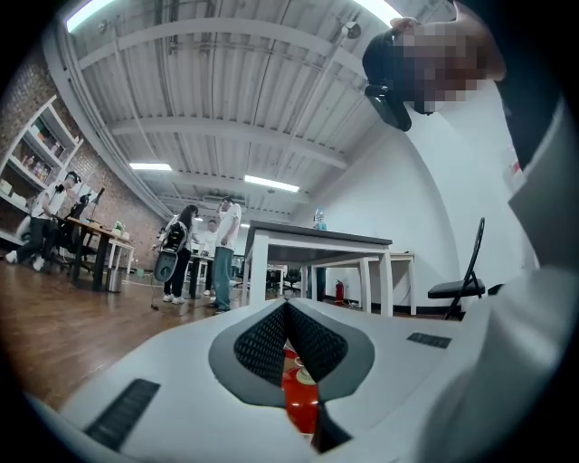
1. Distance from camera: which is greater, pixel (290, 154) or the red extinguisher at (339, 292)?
Pixel (290, 154)
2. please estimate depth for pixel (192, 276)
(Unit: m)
~2.271 m
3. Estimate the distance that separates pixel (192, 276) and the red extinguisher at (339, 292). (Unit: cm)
~291.8 cm
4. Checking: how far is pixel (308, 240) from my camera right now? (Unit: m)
~0.572 m
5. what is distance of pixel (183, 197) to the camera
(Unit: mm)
~4141 mm
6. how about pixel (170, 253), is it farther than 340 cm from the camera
No
